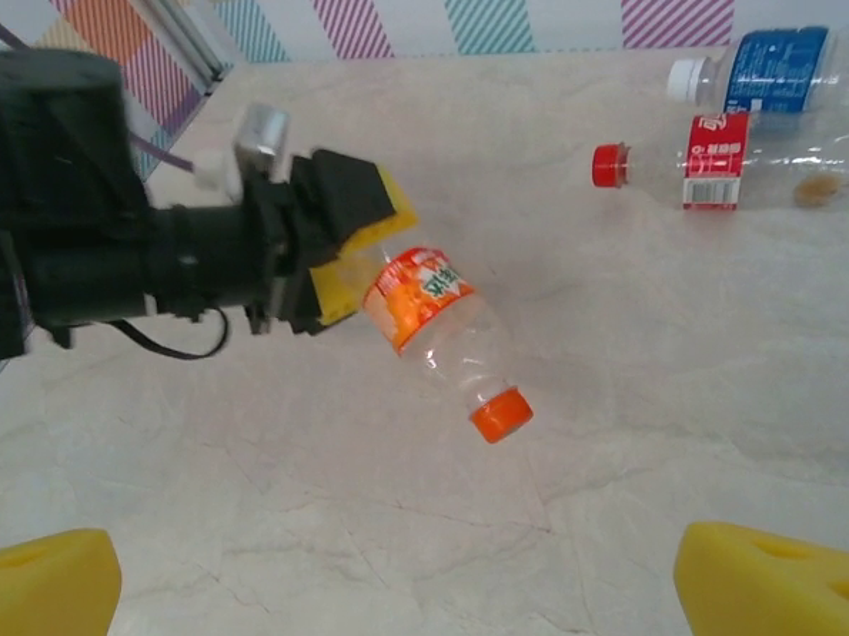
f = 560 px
Seen from the camera, to align the gripper with the red cap at column 609, row 160, should I move the red cap at column 609, row 160 left or right?
left
Would a small leftward step of the gripper, as seen by the wrist camera, shrink its side-to-side gap to the red cap at column 609, row 160?
no
With y pointing up, when moving the mouse from the orange-label bottle at column 418, row 284 to the red cap at column 609, row 160, is the vertical offset negative or positive?
positive
